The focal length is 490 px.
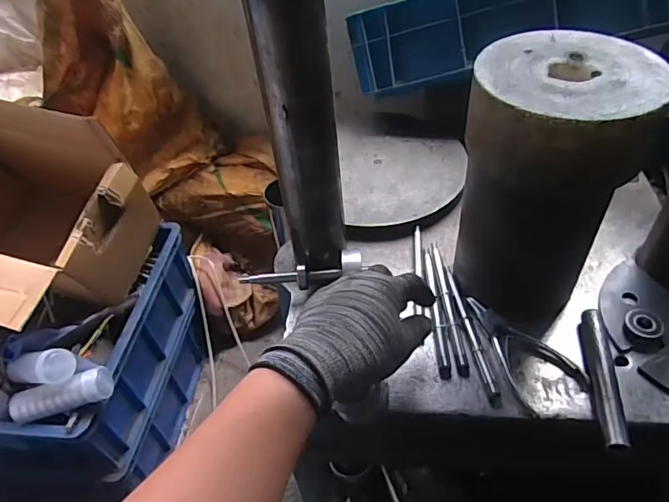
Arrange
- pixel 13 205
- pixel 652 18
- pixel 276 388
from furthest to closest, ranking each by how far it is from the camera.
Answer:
1. pixel 13 205
2. pixel 652 18
3. pixel 276 388

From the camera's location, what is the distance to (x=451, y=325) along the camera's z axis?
517 mm

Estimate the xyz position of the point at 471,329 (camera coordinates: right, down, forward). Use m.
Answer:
(0.143, 0.081, 0.513)

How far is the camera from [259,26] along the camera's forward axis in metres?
0.38

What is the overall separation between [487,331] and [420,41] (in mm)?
427

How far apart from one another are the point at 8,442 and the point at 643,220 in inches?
35.52

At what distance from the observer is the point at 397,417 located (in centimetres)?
82.9

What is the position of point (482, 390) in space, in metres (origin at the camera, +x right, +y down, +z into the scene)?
(0.142, 0.134, 0.474)

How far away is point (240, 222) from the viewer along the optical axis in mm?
1006

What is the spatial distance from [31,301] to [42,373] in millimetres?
93

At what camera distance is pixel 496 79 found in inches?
14.94

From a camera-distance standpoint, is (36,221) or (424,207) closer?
(424,207)

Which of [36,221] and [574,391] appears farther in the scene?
[36,221]

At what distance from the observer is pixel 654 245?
53.6 cm

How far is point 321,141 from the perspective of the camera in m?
0.46

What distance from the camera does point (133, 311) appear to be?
78.7 cm

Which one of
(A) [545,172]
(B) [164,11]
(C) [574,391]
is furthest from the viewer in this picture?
(B) [164,11]

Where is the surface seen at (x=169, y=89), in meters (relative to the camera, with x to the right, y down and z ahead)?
(-0.332, -0.327, 0.989)

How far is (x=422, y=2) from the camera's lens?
0.68 metres

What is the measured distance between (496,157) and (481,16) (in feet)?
1.24

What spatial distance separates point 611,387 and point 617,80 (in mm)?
270

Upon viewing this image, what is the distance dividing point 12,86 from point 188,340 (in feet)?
1.87

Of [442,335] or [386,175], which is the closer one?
[442,335]
